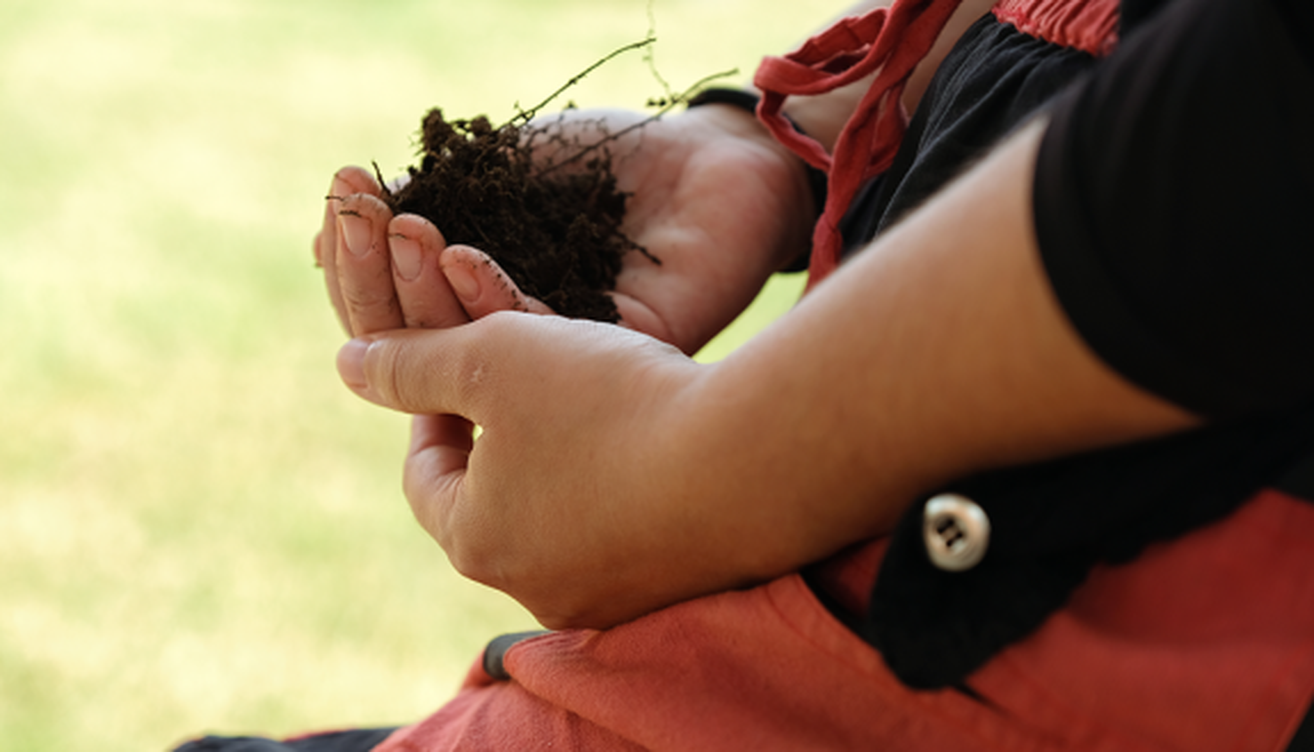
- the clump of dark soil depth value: 45 cm.
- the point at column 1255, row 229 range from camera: 27 cm.
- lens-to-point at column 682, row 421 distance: 33 cm.
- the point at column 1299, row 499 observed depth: 29 cm.
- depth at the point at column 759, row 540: 32 cm.
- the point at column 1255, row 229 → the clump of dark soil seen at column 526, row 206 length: 24 cm.
